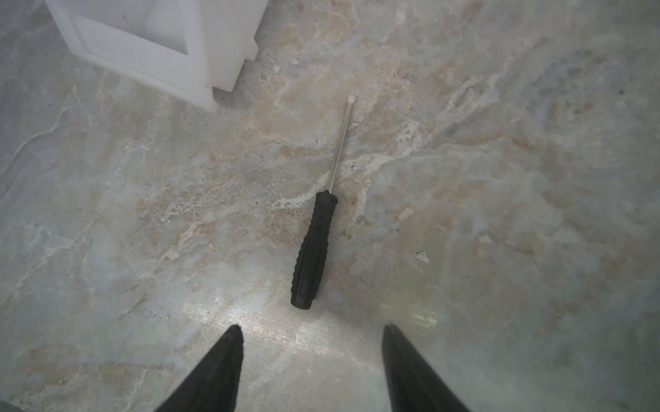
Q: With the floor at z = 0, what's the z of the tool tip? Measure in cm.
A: 6.9
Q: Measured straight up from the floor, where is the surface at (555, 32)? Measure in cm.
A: 0.0
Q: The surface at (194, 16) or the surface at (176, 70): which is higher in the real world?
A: surface at (194, 16)
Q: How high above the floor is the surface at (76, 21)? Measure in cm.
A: 4.4
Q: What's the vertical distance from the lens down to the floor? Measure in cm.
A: 16.7
